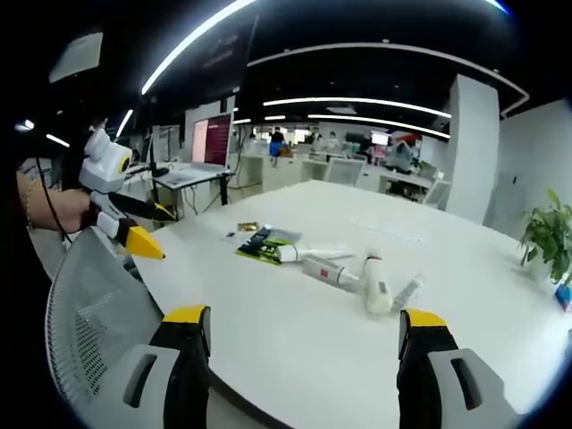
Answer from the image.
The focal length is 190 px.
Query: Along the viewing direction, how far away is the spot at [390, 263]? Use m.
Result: 0.417
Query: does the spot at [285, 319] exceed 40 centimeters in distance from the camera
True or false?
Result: false
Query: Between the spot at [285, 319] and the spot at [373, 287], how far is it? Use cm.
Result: 15.4
